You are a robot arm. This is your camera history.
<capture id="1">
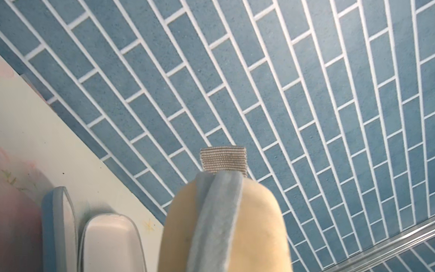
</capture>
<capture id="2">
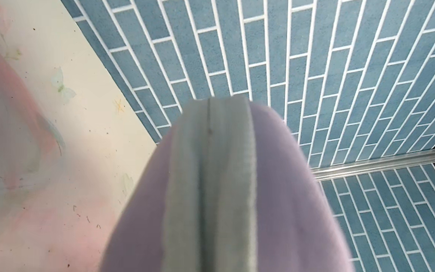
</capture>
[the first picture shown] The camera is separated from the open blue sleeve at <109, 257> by 35 centimeters.
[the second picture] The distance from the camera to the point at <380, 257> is 70 centimeters.
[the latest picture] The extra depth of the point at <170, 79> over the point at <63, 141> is 18 centimeters.
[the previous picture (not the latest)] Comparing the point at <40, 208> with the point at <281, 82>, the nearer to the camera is the point at <40, 208>.
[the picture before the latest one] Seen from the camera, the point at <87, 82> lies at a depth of 40 centimeters.
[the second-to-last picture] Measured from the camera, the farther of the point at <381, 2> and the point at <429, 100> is the point at <429, 100>.
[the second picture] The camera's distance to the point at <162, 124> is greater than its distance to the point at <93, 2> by 22 centimeters.
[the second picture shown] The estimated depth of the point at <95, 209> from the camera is 36 centimeters.
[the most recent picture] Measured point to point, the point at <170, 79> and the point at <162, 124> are 13 centimeters apart.
